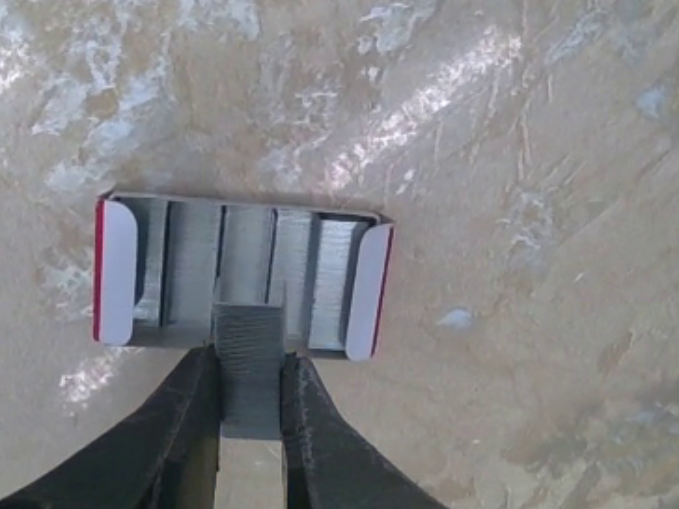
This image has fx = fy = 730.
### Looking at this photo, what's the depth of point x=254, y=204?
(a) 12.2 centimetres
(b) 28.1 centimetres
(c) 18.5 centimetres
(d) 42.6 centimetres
(c) 18.5 centimetres

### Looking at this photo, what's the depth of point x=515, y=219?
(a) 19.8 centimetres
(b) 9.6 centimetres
(a) 19.8 centimetres

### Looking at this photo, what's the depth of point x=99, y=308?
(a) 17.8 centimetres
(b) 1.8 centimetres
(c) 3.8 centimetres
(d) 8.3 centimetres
(a) 17.8 centimetres

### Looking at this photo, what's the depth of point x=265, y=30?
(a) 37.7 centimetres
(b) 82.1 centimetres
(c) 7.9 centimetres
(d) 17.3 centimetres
(d) 17.3 centimetres

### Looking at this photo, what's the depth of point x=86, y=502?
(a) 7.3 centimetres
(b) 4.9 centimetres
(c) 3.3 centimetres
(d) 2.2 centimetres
(a) 7.3 centimetres

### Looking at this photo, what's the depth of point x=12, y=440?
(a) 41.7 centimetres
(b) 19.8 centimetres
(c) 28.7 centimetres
(b) 19.8 centimetres

